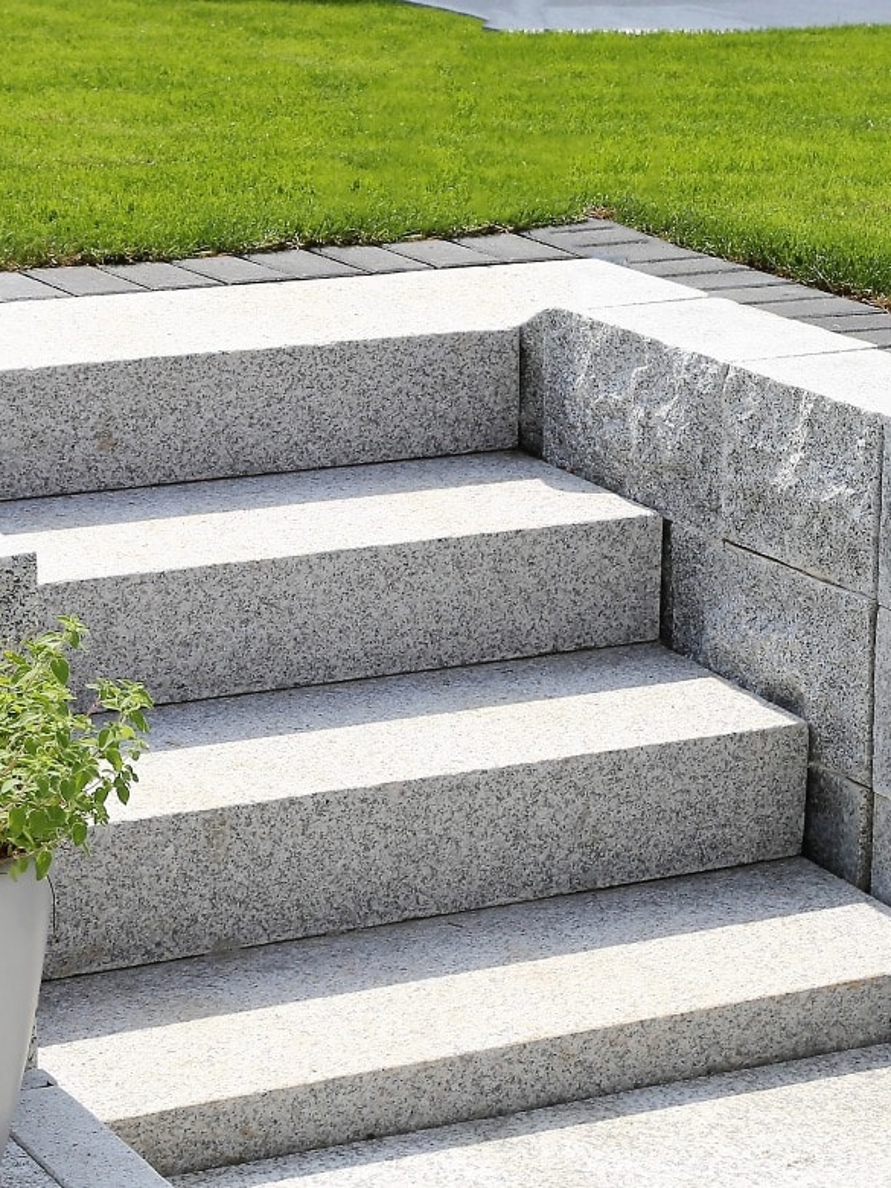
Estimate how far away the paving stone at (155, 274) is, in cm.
644.1
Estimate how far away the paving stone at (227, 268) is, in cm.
650.4
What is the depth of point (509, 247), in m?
6.801
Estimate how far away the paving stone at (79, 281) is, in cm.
635.2
